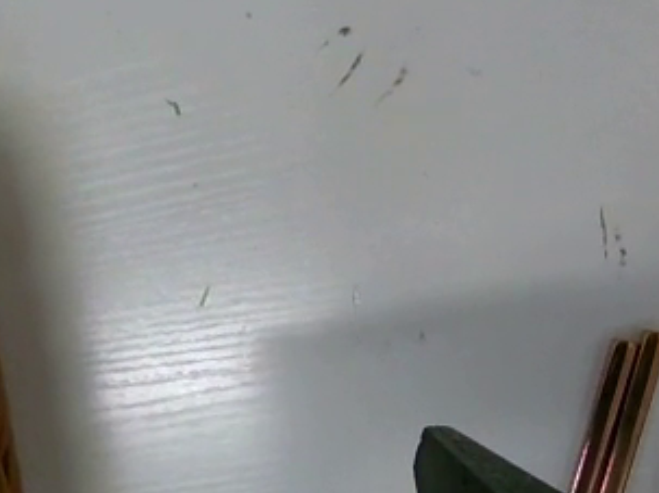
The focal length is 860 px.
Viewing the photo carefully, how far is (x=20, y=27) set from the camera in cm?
28.0

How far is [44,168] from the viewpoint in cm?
27.6

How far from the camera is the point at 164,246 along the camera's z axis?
26.8 cm

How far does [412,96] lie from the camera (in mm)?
259

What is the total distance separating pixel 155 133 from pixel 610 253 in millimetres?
139

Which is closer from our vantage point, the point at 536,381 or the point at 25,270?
the point at 536,381

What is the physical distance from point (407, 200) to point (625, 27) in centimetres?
7.3

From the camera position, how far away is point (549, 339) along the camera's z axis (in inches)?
9.83

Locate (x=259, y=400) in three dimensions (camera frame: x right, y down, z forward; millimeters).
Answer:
(-22, 48, 261)

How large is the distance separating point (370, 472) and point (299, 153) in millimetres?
98

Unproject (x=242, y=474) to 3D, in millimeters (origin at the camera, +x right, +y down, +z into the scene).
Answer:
(-27, 71, 261)

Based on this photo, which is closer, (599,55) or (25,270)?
(599,55)

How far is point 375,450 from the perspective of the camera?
255 millimetres

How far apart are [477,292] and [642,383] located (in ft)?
0.164

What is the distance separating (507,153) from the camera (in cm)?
25.5

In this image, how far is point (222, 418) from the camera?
0.860 ft
